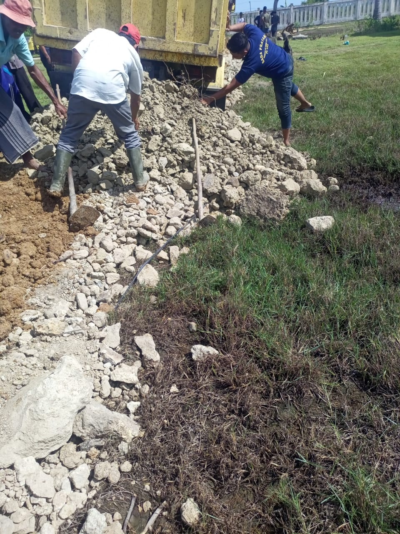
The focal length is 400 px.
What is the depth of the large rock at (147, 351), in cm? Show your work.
Opposite edges: (141, 335), (153, 366)
Physical span ≈ 22.4 cm
Span in the image = sqrt((153 - 141)^2 + (366 - 335)^2) = 33 px
Depth = focal length * physical span / span in the image = 400 * 22.4 / 33 = 271.5 cm
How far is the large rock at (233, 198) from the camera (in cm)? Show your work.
Opposite edges: (219, 195), (244, 195)
Physical span ≈ 26.1 cm
Span in the image = 244 - 219 = 25 px
Depth = focal length * physical span / span in the image = 400 * 26.1 / 25 = 417.6 cm
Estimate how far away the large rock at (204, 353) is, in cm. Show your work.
Opposite edges: (191, 357), (218, 351)
Physical span ≈ 18.3 cm
Span in the image = sqrt((218 - 191)^2 + (357 - 351)^2) = 28 px
Depth = focal length * physical span / span in the image = 400 * 18.3 / 28 = 261.4 cm
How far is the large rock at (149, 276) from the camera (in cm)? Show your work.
Opposite edges: (148, 264), (148, 287)
Physical span ≈ 19.2 cm
Span in the image = 287 - 264 = 23 px
Depth = focal length * physical span / span in the image = 400 * 19.2 / 23 = 333.9 cm
